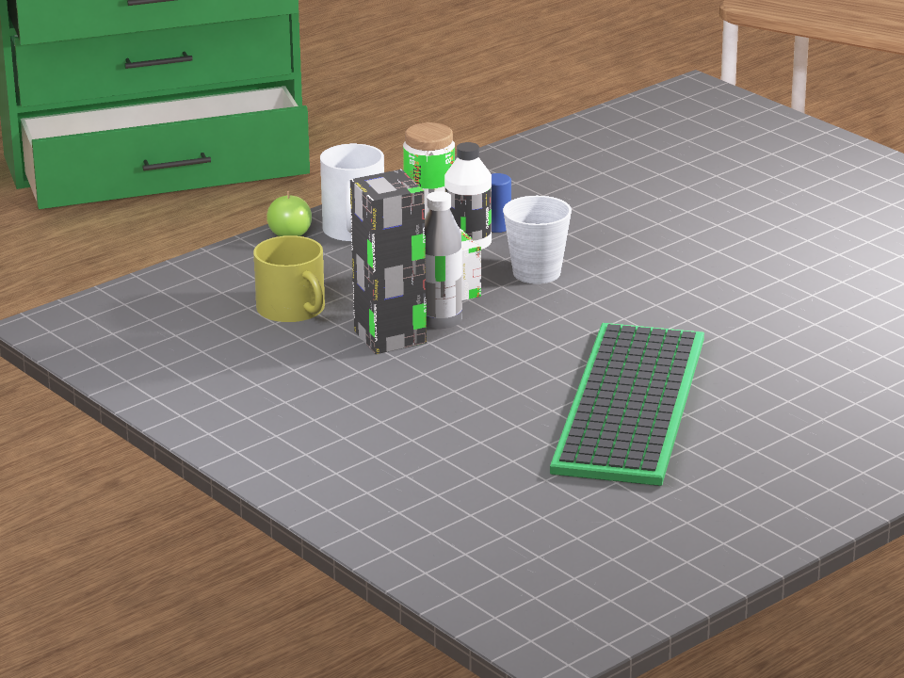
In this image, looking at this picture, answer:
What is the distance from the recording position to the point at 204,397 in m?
3.238

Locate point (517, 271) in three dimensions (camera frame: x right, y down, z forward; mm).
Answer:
(86, -88, 3501)

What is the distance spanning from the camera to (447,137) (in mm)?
3617

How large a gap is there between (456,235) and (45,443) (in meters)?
1.368

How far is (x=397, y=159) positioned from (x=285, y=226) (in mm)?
1914

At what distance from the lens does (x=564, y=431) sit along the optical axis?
313.0 cm

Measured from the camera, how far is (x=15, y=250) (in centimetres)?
513.5

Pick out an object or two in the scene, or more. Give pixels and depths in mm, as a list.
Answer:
- mug (289, 279): 3380 mm
- cup (537, 236): 3453 mm

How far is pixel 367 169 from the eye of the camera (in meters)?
3.571

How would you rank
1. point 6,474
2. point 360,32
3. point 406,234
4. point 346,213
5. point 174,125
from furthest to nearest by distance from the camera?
point 360,32
point 174,125
point 6,474
point 346,213
point 406,234

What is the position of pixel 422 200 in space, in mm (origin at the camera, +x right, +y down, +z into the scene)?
(-36, -169, 3260)

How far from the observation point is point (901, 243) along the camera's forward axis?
3.594 m

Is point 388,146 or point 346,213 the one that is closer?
point 346,213

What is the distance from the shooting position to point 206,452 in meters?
3.123

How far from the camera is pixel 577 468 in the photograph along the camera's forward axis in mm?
3059

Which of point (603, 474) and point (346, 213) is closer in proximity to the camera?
point (603, 474)

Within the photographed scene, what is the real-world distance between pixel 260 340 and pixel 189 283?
0.189 m

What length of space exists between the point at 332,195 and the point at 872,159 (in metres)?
0.803
